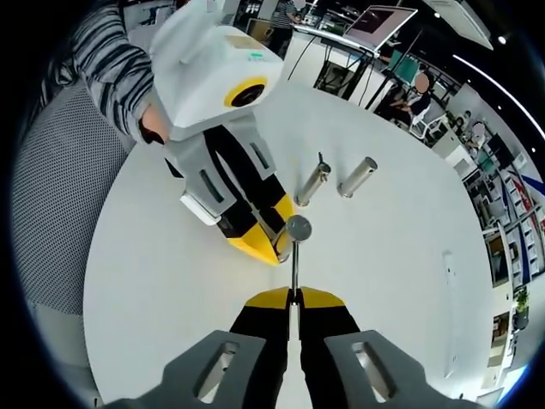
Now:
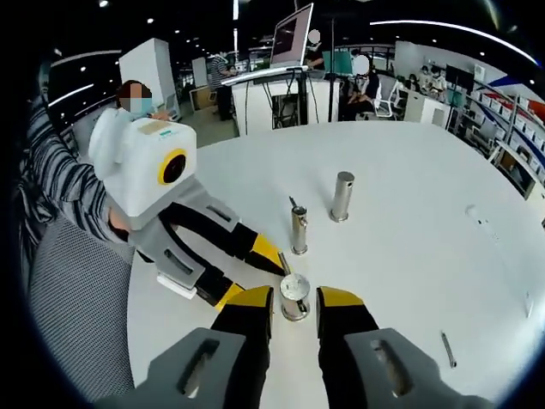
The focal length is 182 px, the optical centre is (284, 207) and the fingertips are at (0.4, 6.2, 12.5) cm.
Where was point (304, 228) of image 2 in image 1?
[318, 185]
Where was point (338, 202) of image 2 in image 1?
[351, 180]
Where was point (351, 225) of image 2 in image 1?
[352, 206]
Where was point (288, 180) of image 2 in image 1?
[315, 138]
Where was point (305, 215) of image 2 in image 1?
[327, 173]
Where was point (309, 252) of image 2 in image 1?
[308, 207]
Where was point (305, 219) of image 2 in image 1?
[325, 177]
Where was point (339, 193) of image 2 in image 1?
[357, 173]
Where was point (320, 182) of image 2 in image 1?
[341, 155]
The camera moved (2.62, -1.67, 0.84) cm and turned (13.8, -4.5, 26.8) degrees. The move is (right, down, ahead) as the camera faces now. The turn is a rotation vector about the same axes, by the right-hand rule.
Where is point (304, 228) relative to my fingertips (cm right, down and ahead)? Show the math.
Same point in image 1: (318, 185)
Lens distortion: small
Corrected for the turn = (318, 185) rotated by (-13.8, 4.5, -26.8) degrees = (329, 211)
Parallax in x = 329 - 304 = 25 px
Pixels from centre = 329 - 284 = 45 px
Depth = (focal length * move right - pixels from centre * move ahead) / parallax = (182 * 2.62 - 45 * 0.84) / 25 = (476.84 - 37.8) / 25 = 439.04 / 25 = 17.6 cm
Right of the camera = (x - centre x) * depth / focal length = (304 - 284) * 17.6 / 182 = 1.9 cm
Down from the camera = (y - centre y) * depth / focal length = (228 - 207) * 17.6 / 182 = 2.0 cm
Offset = (right, down, depth) - fingertips = (1.9, 2.0, 17.6) - (0.4, 6.2, 12.5) = (1.5, -4.2, 5.1) cm
Between the fingers? no
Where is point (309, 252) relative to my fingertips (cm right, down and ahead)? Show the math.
Same point in image 1: (308, 207)
Lens distortion: small
Corrected for the turn = (308, 207) rotated by (-13.8, 4.5, -26.8) degrees = (331, 236)
Parallax in x = 331 - 309 = 22 px
Pixels from centre = 331 - 284 = 47 px
Depth = (focal length * move right - pixels from centre * move ahead) / parallax = (182 * 2.62 - 47 * 0.84) / 22 = (476.84 - 39.48) / 22 = 437.36 / 22 = 19.9 cm
Right of the camera = (x - centre x) * depth / focal length = (309 - 284) * 19.9 / 182 = 2.7 cm
Down from the camera = (y - centre y) * depth / focal length = (252 - 207) * 19.9 / 182 = 4.9 cm
Offset = (right, down, depth) - fingertips = (2.7, 4.9, 19.9) - (0.4, 6.2, 12.5) = (2.3, -1.3, 7.4) cm
Between the fingers? no
